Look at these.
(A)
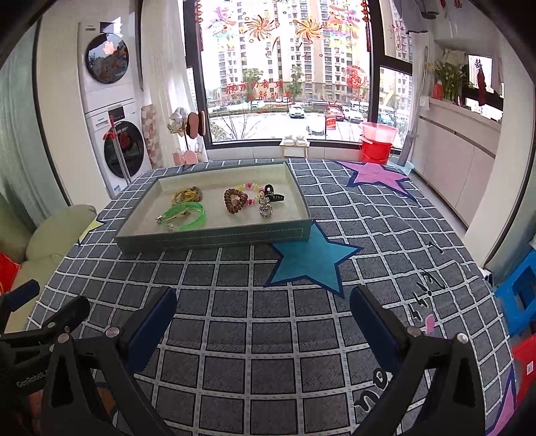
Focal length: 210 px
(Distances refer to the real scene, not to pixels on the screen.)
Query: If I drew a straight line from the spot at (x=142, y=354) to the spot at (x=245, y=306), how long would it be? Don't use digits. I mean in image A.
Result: six inches
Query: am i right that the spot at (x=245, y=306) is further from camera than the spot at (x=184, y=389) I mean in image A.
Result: yes
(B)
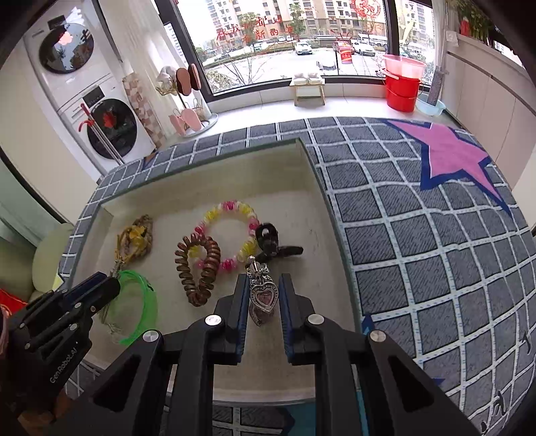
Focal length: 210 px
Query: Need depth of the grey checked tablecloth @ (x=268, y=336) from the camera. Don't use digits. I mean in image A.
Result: seven inches
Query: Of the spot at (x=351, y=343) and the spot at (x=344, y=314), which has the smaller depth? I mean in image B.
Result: the spot at (x=351, y=343)
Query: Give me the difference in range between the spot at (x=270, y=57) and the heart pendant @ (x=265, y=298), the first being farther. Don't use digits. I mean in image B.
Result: forty-six inches
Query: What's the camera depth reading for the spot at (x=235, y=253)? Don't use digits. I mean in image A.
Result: ten inches
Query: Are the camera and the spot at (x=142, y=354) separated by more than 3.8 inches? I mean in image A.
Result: no
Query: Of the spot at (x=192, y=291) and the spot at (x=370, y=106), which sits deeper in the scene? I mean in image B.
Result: the spot at (x=370, y=106)
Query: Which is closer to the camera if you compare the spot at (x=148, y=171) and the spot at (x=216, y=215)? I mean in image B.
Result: the spot at (x=216, y=215)
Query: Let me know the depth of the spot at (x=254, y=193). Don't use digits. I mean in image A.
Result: fifteen inches
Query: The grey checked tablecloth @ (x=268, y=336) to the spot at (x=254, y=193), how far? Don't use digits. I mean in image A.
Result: ten inches
